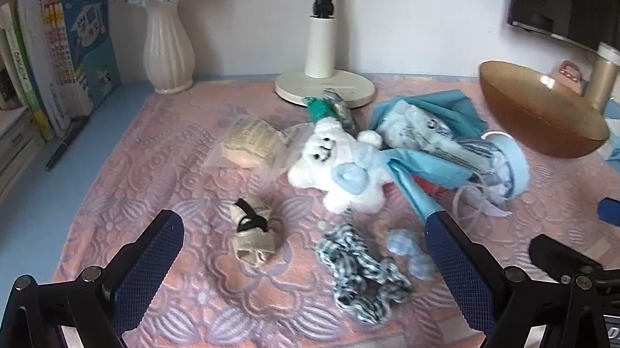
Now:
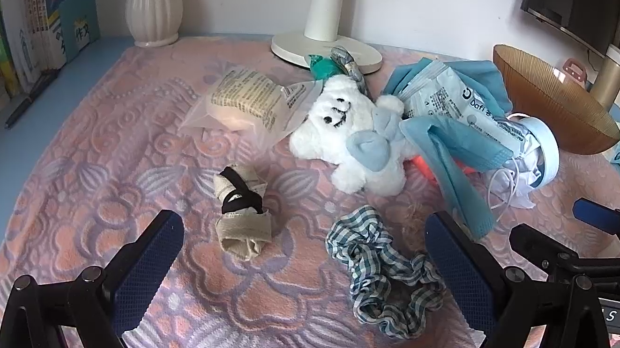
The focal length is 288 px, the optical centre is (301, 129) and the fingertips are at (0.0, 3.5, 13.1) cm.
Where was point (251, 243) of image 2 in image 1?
[258, 253]
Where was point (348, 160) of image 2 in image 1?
[334, 187]
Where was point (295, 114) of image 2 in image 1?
[292, 153]
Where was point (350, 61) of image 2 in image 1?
[339, 101]
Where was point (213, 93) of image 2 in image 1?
[225, 140]
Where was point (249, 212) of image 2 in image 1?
[257, 231]
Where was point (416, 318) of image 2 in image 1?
[383, 307]
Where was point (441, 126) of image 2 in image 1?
[399, 157]
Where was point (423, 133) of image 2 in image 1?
[386, 164]
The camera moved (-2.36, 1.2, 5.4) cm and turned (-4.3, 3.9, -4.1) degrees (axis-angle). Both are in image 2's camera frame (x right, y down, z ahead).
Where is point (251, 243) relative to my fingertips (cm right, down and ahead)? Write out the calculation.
Same point in image 1: (258, 253)
Lens distortion: too large to triangulate
Depth ≈ 14.8 cm
Right of the camera ≈ -2.8 cm
Down from the camera ≈ 6.3 cm
Offset = (right, down, depth) - fingertips = (-2.8, 6.3, 14.8) - (0.0, 3.5, 13.1) = (-2.8, 2.8, 1.7) cm
Between the fingers? no
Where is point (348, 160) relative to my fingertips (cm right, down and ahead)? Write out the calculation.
Same point in image 1: (334, 187)
Lens distortion: small
With the camera's turn undone = (334, 187) rotated by (4.3, -3.9, 4.1) degrees = (311, 166)
Shift in x = 311 - 348 = -37 px
Pixels from centre = 311 - 301 = 10 px
Depth = (focal length * move right - pixels from centre * move ahead) / shift = (288 * (-2.36) - 10 * 5.4) / (-37) = (-679.68 - 54) / (-37) = -733.68 / (-37) = 19.8 cm
Right of the camera = (x - centre x) * depth / focal length = (348 - 301) * 19.8 / 288 = 3.2 cm
Down from the camera = (y - centre y) * depth / focal length = (160 - 129) * 19.8 / 288 = 2.1 cm
Offset = (right, down, depth) - fingertips = (3.2, 2.1, 19.8) - (0.0, 3.5, 13.1) = (3.2, -1.4, 6.7) cm
Between the fingers? no
